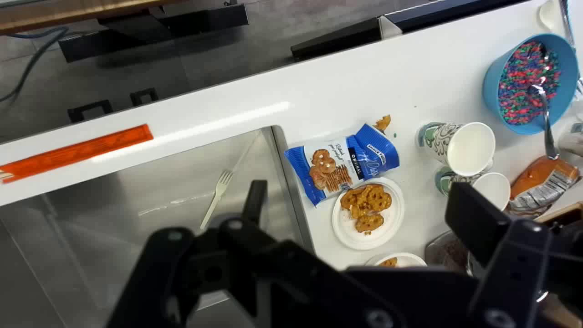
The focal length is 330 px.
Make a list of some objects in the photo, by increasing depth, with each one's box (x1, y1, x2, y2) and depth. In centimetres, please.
orange tape strip: [0, 124, 153, 183], 49.3 cm
paper cup: [416, 122, 496, 176], 55.3 cm
blue pretzel bag: [285, 124, 399, 205], 56.4 cm
blue bowl: [483, 34, 578, 134], 62.1 cm
white plate: [332, 177, 405, 250], 65.2 cm
white plate: [366, 252, 427, 267], 66.8 cm
metal spoon: [530, 45, 559, 160], 66.8 cm
orange snack bag: [506, 156, 581, 218], 68.3 cm
white plastic fork: [200, 170, 233, 230], 76.7 cm

